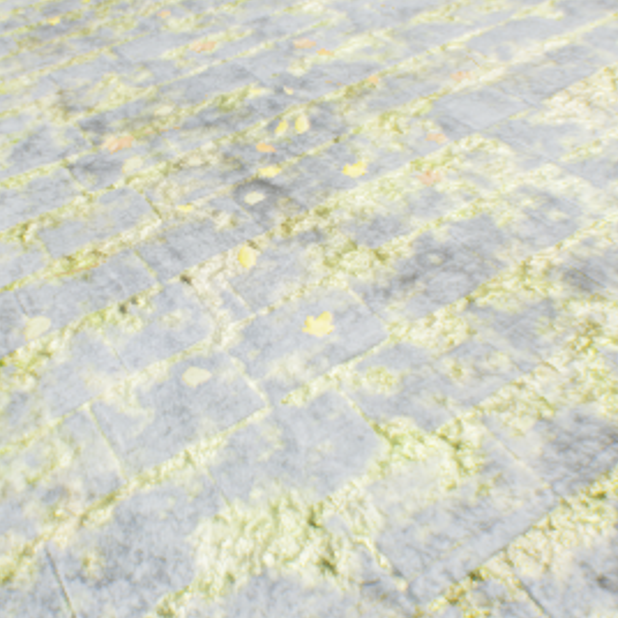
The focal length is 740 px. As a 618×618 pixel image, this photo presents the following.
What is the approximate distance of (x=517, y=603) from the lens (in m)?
1.92

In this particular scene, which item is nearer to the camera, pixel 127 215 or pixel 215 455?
pixel 215 455

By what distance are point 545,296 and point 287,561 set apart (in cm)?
125

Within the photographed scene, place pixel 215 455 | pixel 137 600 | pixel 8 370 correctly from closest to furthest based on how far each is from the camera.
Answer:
pixel 137 600, pixel 215 455, pixel 8 370

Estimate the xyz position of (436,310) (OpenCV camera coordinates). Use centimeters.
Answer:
(42, -1, 258)

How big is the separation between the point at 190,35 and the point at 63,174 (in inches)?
57.2

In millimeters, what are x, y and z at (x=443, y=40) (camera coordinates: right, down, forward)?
(717, -1466, 3941)

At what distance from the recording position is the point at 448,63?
148 inches

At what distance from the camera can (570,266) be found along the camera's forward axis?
2.70 meters

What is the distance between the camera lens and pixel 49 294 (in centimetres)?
271

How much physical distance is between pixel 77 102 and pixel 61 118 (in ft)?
0.55

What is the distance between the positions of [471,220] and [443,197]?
172 mm

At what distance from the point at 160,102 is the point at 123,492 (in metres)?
2.21

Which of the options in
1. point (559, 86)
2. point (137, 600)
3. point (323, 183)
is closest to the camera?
point (137, 600)

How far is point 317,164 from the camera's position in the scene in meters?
3.20

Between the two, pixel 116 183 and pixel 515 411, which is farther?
pixel 116 183

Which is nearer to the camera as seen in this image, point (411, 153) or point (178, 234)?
point (178, 234)

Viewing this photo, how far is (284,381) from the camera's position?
2390 millimetres

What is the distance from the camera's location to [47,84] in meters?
3.88

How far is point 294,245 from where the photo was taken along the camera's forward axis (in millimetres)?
2837

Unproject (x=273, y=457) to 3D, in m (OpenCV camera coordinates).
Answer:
(-0.12, 0.41, 2.20)

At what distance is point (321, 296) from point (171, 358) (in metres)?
0.57

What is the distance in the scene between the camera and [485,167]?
123 inches
